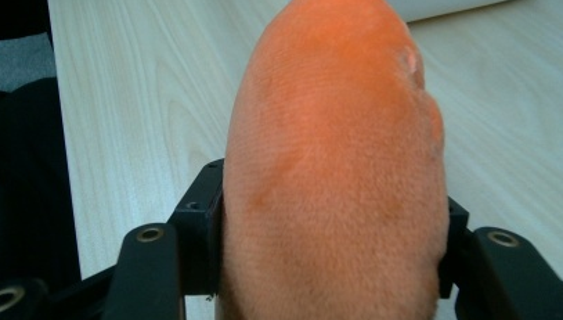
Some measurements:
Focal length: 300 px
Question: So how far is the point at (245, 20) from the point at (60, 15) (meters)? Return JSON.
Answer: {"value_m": 0.160}

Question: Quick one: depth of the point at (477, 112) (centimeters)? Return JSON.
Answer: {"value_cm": 16.9}

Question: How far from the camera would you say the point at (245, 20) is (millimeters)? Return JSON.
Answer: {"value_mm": 224}

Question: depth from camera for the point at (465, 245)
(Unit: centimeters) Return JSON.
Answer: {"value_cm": 7.2}

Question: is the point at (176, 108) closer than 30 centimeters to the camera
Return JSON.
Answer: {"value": true}

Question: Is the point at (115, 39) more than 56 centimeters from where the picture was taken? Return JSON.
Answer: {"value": false}

